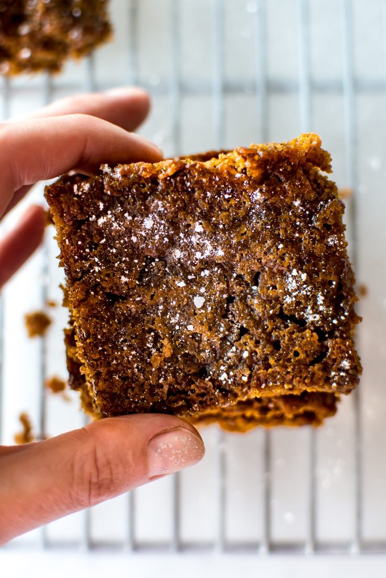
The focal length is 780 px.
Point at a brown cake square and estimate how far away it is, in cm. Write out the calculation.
Pixel: (210, 287)
Edge pixels: (62, 256), (358, 319)
Size in the image = √((358 − 62)² + (319 − 256)²) = 303 px
Actual size ≈ 7.0 cm
Depth = focal length × actual size ÷ size in the image = 780 × 7.0 ÷ 303 = 18.0 cm
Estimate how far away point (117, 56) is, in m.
0.260
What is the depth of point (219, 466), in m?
0.251
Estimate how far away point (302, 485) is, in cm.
25.1
